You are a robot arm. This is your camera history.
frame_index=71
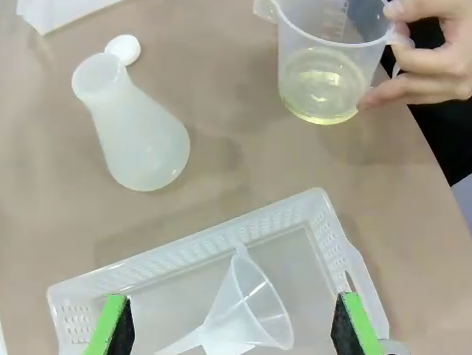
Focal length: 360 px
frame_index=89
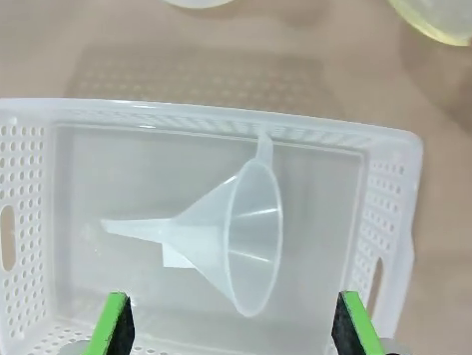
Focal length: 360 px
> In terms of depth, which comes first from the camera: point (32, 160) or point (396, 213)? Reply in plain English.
That's point (396, 213).
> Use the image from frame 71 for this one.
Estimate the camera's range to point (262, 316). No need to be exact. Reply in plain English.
Maybe 14 inches.
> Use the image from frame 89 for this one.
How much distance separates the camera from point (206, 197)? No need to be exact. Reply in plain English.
About 11 inches.
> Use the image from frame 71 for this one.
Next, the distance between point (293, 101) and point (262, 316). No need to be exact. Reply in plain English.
Estimated: 9 inches.
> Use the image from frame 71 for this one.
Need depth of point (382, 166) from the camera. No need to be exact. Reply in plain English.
Estimated at 16 inches.
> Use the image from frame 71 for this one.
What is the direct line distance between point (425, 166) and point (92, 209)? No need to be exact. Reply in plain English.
It's about 16 inches.
